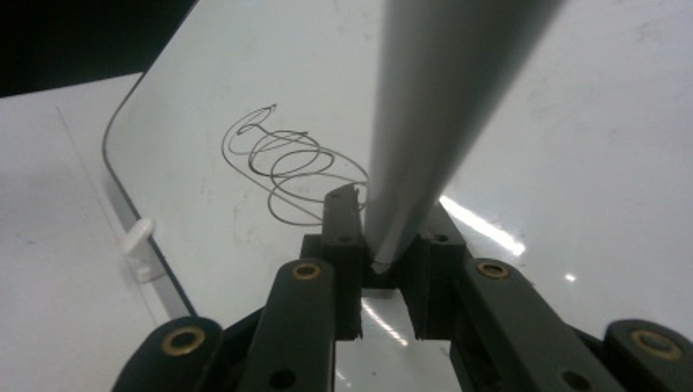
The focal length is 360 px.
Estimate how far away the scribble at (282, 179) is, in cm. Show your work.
True span ≈ 3.5 cm
Opposite edges: (266, 203), (312, 138)
Span in the image = √((312 − 266)² + (203 − 138)²) = 80 px
Distance = focal length × true span ÷ span in the image = 360 × 3.5 ÷ 80 = 15.8 cm
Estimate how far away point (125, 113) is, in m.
0.25
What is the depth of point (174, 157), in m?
0.20
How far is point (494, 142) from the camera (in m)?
0.12
